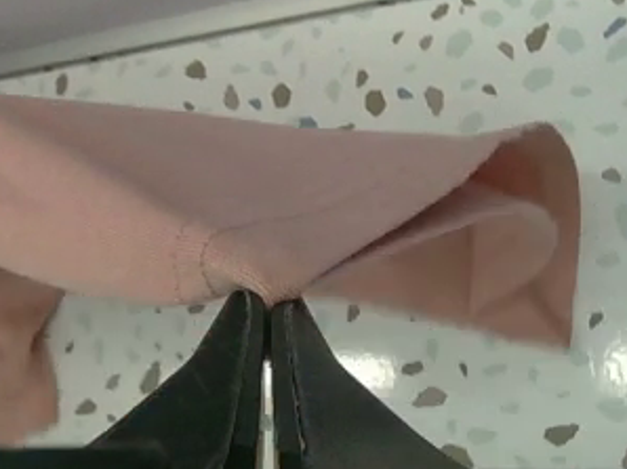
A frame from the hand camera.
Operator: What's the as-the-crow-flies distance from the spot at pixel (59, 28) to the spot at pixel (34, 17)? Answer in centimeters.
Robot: 2.3 centimeters.
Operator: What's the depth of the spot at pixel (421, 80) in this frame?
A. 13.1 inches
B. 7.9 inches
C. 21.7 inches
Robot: C. 21.7 inches
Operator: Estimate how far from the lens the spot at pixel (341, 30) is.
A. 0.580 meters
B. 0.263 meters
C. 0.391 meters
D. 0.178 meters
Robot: A. 0.580 meters
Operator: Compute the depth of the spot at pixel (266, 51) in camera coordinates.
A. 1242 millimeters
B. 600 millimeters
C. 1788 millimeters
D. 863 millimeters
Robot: B. 600 millimeters
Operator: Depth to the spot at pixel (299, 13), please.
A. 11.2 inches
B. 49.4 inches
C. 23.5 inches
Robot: C. 23.5 inches
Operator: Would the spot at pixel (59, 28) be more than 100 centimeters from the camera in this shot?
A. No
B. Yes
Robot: A. No
